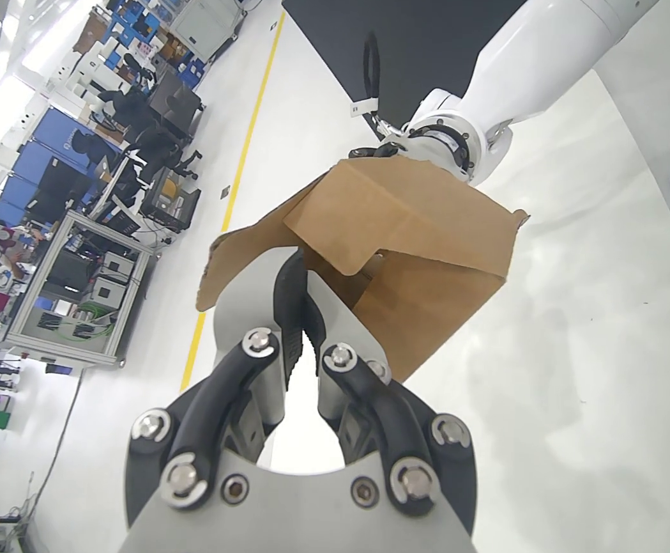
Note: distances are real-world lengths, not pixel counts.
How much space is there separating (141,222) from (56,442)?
102.63 inches

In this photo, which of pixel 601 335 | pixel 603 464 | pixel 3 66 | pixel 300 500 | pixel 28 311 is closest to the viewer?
pixel 300 500

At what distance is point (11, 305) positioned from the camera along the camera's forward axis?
2108 millimetres

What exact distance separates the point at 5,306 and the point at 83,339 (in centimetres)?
67.5

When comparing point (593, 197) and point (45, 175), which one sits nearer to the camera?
point (593, 197)

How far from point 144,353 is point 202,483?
9.312 ft

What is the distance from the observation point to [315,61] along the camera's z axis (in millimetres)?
2572

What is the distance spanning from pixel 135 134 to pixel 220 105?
1129 mm

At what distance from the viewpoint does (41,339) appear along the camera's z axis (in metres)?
2.10

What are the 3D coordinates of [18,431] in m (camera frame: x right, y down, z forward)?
(-4.857, 2.408, 3.886)

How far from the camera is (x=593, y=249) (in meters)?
0.40

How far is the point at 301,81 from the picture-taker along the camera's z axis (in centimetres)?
257.2

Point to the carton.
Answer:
(412, 224)

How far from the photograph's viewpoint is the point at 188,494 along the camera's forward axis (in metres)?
0.06

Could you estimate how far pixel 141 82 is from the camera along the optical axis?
3.89 metres

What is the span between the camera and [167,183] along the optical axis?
2.76 metres

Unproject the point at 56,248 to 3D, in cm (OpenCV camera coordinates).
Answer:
(-236.3, -24.1, 226.8)

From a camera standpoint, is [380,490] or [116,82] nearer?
[380,490]
